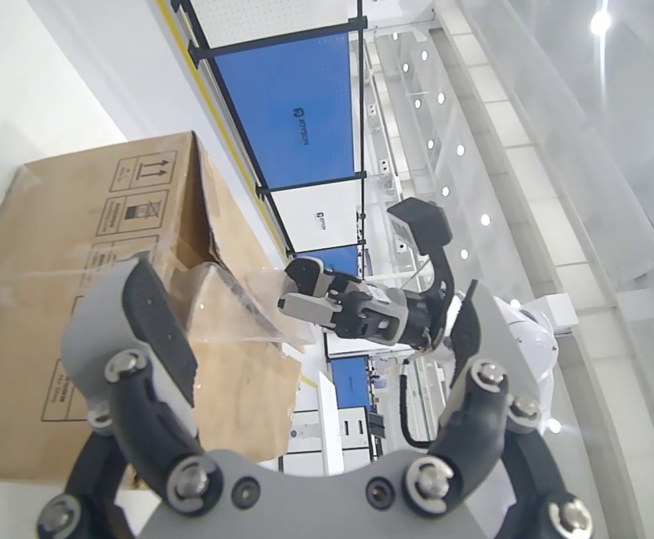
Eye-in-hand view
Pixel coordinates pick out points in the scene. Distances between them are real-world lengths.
Measured point to point, point (618, 402) and point (606, 353) are 2ft apart.
Weighing point (237, 130) against point (621, 274) for camera distance, the nearer is point (237, 130).
Going straight from point (370, 108) to point (635, 94) covers 16ft.
Comparing how far point (370, 108) and point (606, 353) are from the camera, the farther is point (370, 108).
In this image, the depth of point (635, 94) is roughly 13ft.
In this image, the depth of point (427, 161) is roughly 25ft.
Point (618, 402) is at a depth of 15ft.
